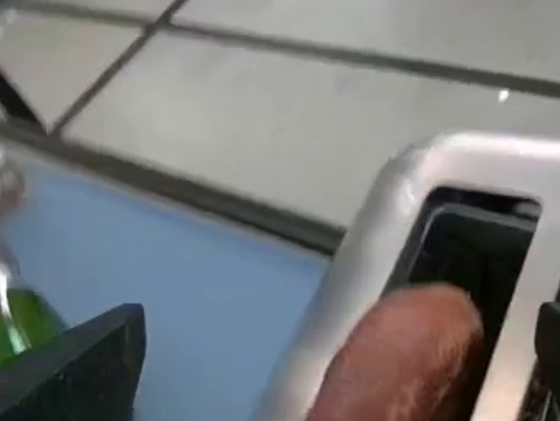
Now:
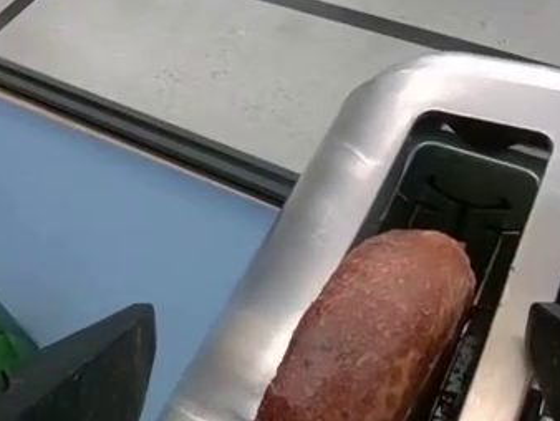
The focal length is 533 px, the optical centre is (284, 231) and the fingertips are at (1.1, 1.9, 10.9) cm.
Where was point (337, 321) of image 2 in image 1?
[357, 359]
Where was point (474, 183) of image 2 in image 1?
[488, 239]
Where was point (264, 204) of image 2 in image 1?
[323, 260]
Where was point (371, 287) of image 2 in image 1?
[382, 332]
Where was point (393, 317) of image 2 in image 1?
[398, 354]
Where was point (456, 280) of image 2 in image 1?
[455, 326]
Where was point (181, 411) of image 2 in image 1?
out of view
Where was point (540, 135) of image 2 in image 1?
[532, 200]
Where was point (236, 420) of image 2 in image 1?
out of view
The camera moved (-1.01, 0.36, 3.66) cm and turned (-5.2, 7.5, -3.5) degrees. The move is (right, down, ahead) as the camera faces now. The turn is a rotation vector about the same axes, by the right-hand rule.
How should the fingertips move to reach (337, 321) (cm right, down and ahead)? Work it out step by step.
In image 1: (357, 359)
Lens distortion: small
Corrected for the turn = (357, 359) rotated by (5.2, -7.5, 3.5) degrees = (280, 310)
Parallax in x = 280 − 337 = -57 px
Pixels from centre = 280 − 284 = -4 px
Depth = (focal length × move right − pixels from centre × move ahead) ÷ parallax = (533 × (-1.01) − (-4) × 3.66) ÷ (-57) = (-538.33 − (-14.64)) ÷ (-57) = -523.69 ÷ (-57) = 9.2 cm
Right of the camera = (x − centre x) × depth ÷ focal length = (337 − 284) × 9.2 ÷ 533 = 0.9 cm
Down from the camera = (y − centre y) × depth ÷ focal length = (321 − 231) × 9.2 ÷ 533 = 1.6 cm
Offset = (right, down, depth) − fingertips = (0.9, 1.6, 9.2) − (1.1, 1.9, 10.9) = (-0.2, -0.3, -1.7) cm
Is that point where the fingertips would close? yes
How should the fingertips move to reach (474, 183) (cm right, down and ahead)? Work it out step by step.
In image 1: (488, 239)
Lens distortion: small
Corrected for the turn = (488, 239) rotated by (5.2, -7.5, 3.5) degrees = (412, 201)
Parallax in x = 412 − 474 = -62 px
Pixels from centre = 412 − 284 = 128 px
Depth = (focal length × move right − pixels from centre × move ahead) ÷ parallax = (533 × (-1.01) − 128 × 3.66) ÷ (-62) = (-538.33 − 468.48) ÷ (-62) = -1006.81 ÷ (-62) = 16.2 cm
Right of the camera = (x − centre x) × depth ÷ focal length = (474 − 284) × 16.2 ÷ 533 = 5.8 cm
Down from the camera = (y − centre y) × depth ÷ focal length = (183 − 231) × 16.2 ÷ 533 = -1.5 cm
Offset = (right, down, depth) − fingertips = (5.8, -1.5, 16.2) − (1.1, 1.9, 10.9) = (4.7, -3.4, 5.3) cm
Is that point where the fingertips would close? no
